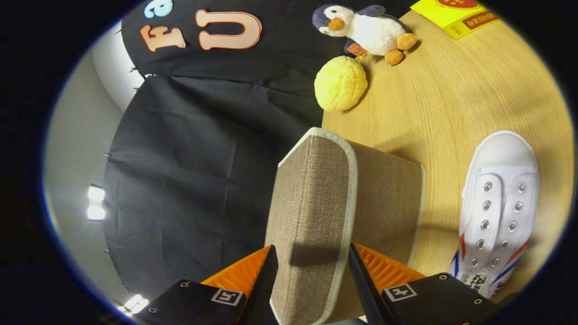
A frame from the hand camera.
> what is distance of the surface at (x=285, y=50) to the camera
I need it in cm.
It's 71.4 centimetres away.
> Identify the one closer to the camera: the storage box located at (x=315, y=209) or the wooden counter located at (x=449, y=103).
It's the storage box.
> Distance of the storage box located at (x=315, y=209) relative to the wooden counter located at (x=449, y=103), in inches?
It's about 10.3 inches.
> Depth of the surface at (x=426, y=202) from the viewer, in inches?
About 7.7 inches.
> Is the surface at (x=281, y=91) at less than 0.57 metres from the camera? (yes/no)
no
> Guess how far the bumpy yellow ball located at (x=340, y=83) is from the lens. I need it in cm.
It's roughly 42.0 centimetres from the lens.
